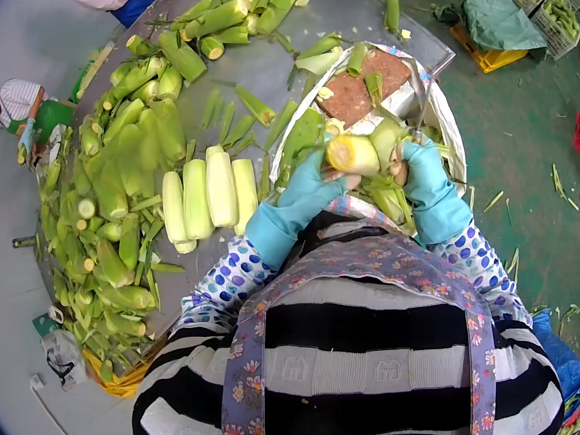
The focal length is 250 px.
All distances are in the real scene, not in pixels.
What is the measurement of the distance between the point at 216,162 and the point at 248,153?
12.2 centimetres

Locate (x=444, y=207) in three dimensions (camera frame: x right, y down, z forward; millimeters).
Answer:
(216, -13, 299)

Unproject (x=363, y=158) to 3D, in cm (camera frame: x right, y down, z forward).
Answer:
(10.0, -8.0, 32.1)

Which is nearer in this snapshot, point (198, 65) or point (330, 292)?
point (330, 292)

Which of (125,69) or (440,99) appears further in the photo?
(125,69)

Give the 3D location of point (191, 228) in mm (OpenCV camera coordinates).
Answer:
(-222, 25, 527)

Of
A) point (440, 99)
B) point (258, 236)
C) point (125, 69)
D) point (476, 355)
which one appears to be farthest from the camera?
point (125, 69)

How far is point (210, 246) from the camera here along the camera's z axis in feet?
2.21

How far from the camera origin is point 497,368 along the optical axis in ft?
0.38

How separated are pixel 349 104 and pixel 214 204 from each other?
376 mm

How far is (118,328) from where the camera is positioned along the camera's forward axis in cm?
79.9

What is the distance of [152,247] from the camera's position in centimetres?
72.5

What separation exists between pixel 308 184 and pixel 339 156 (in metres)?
0.07

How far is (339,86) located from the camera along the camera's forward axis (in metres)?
0.51

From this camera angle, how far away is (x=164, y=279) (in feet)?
2.41

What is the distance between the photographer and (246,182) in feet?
1.87

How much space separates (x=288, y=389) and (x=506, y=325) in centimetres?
27.8

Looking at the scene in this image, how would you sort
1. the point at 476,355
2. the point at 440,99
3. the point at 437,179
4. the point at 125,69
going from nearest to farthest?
the point at 476,355, the point at 437,179, the point at 440,99, the point at 125,69

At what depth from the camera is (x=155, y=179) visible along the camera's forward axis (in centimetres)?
70.9

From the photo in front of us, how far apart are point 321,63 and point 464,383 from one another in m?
0.65

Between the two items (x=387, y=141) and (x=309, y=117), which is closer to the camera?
(x=387, y=141)

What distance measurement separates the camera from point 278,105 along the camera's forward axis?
1.943 feet

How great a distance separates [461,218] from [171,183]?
629 mm
